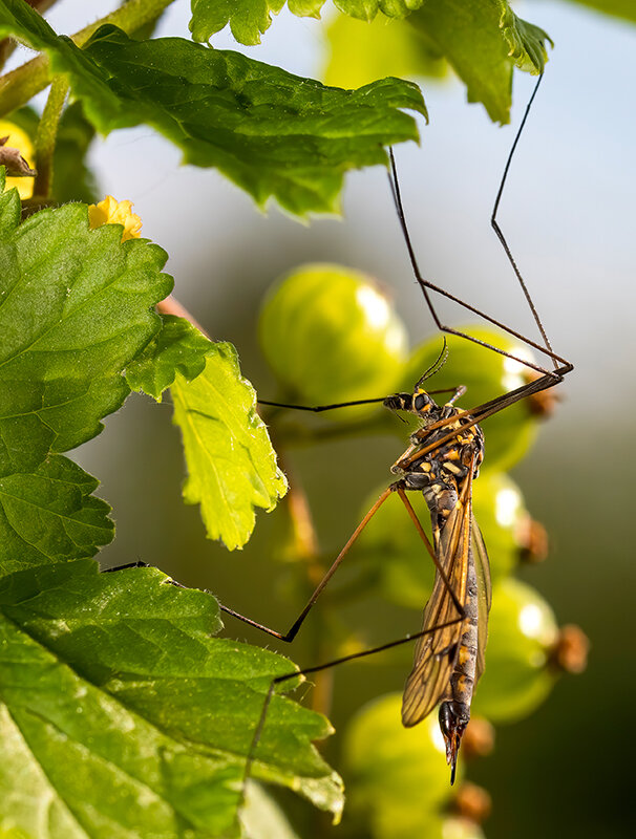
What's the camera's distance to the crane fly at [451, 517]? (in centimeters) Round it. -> 9cm
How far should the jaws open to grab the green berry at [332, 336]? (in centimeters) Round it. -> 1cm
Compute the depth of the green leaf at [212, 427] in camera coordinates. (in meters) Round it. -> 0.07m
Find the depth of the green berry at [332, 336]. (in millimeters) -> 96mm
